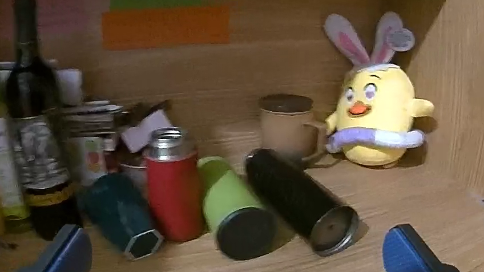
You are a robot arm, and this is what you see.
With one ping from a sonar on the camera, would it pick up the echo off the tan mug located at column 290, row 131 after the one off the black tumbler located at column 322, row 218?
Answer: Yes.
To correct an aim that landed on the red flask when the yellow chick plush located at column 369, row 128 was the target, which way in the image should it move, left or right?
Answer: Right.
To pass between the tan mug and the yellow chick plush without going around either, which side of the yellow chick plush should the fingers skim past, left or right?
Answer: Left.
Which way would a fan aimed from the black tumbler at the red flask push the air, right or left as seen by the camera?
Answer: Left.
If the tan mug and the red flask were lined up directly in front of the lens without changing how far each is from it, which would be at least partly hidden, the tan mug or the red flask?
Answer: The tan mug.
